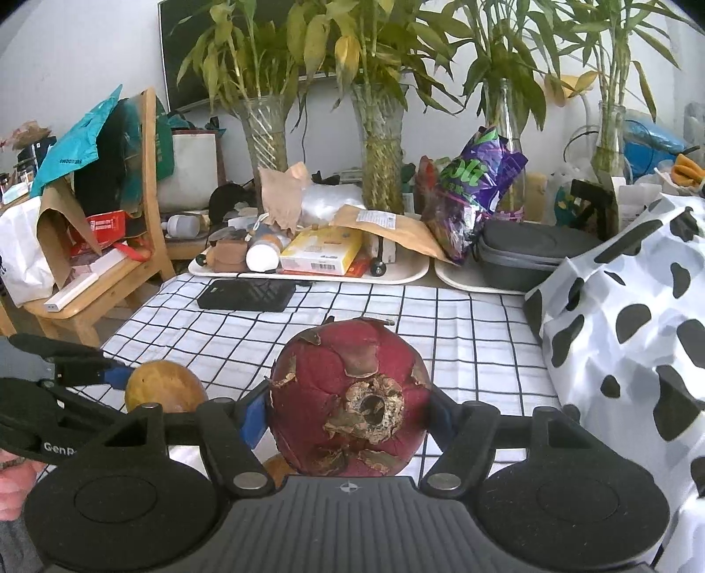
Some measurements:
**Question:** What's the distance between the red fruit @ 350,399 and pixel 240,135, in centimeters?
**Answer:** 122 cm

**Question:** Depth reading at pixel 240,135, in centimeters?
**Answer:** 105 cm

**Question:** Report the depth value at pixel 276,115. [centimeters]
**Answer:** 55 cm

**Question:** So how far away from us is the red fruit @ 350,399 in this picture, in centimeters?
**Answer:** 10 cm

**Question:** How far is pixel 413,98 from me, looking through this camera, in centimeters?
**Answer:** 87 cm

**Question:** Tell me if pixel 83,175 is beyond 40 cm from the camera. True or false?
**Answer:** true

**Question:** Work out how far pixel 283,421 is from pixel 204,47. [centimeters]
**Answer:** 74 cm

